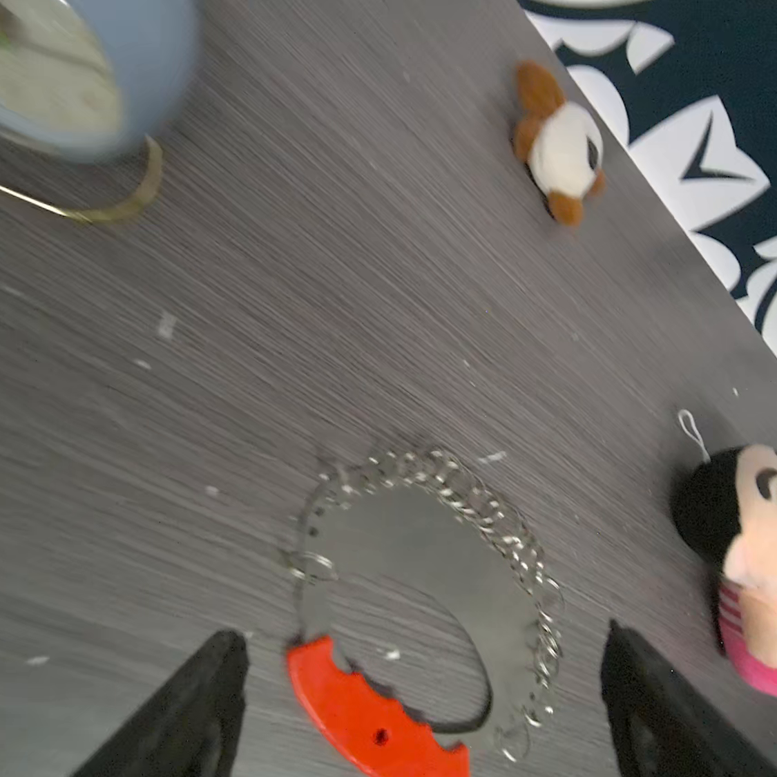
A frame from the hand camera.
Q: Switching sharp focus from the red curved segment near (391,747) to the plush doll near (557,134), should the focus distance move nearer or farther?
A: Farther.
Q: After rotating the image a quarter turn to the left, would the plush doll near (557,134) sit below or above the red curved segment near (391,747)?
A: Above.
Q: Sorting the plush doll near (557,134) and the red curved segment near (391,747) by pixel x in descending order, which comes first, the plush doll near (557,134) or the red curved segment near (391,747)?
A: The plush doll.
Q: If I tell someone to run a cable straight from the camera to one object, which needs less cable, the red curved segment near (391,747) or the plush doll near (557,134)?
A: The red curved segment.
